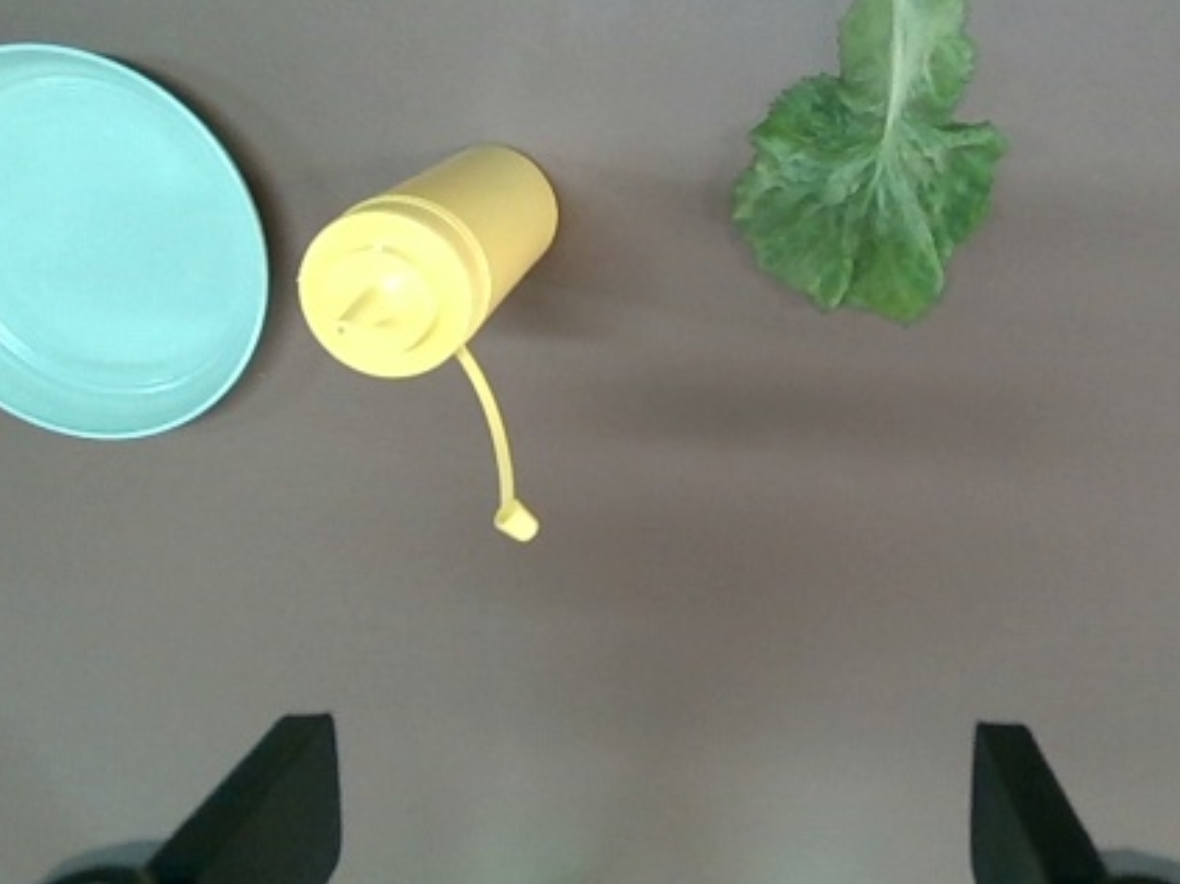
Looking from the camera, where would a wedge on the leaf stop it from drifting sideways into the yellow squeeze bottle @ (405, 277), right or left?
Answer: left
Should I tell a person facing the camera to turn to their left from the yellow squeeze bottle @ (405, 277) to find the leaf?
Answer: yes
